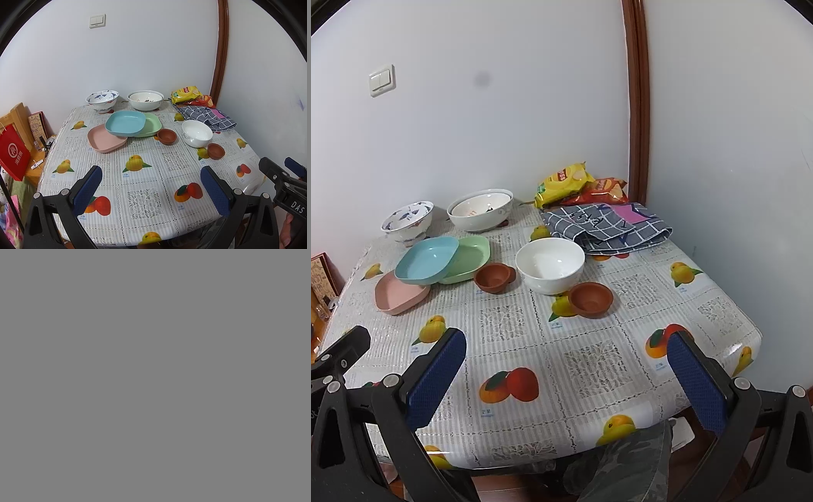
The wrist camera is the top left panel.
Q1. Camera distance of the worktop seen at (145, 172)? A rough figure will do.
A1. The camera is 0.33 m from the worktop seen at (145, 172).

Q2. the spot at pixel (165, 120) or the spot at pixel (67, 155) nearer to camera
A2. It looks like the spot at pixel (67, 155) is nearer.

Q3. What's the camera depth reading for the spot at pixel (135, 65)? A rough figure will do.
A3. Roughly 0.60 m.

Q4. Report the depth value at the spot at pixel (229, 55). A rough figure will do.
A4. Somewhere near 0.55 m.

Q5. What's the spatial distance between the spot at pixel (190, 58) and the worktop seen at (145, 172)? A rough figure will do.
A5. It's about 0.72 m.

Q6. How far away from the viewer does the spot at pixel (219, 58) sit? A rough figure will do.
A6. Depth: 0.61 m.

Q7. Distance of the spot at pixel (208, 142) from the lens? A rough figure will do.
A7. Maybe 0.38 m.

